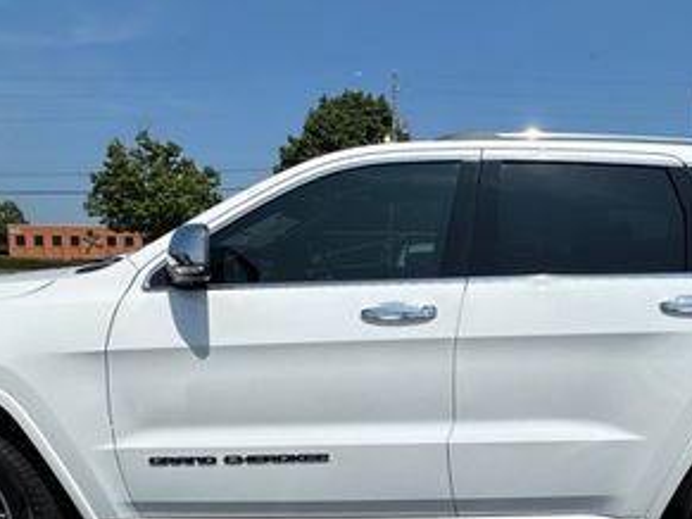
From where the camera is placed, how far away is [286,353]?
2728 millimetres

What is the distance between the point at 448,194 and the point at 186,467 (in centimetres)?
144

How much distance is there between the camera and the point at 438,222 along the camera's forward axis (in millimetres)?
2856

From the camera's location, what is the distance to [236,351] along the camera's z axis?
2760 mm

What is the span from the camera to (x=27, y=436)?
2957mm

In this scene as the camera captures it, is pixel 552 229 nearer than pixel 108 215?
Yes

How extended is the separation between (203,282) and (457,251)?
94 centimetres

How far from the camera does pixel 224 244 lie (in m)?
2.89

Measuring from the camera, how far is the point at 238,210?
114 inches

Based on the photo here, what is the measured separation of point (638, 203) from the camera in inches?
110

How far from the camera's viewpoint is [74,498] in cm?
289

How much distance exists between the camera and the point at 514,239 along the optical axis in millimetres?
2779

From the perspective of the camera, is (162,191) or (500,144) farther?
(162,191)

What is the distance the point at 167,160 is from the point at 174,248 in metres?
58.9

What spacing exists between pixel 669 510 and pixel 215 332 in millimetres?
1918

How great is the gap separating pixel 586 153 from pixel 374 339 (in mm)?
1129

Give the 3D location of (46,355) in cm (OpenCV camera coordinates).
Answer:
(-109, 37, 285)

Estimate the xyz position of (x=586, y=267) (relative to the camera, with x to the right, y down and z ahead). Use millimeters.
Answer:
(913, 32, 2703)

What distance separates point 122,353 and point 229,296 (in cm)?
45

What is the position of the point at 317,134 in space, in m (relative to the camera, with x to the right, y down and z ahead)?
(-1.65, -8.23, 51.36)
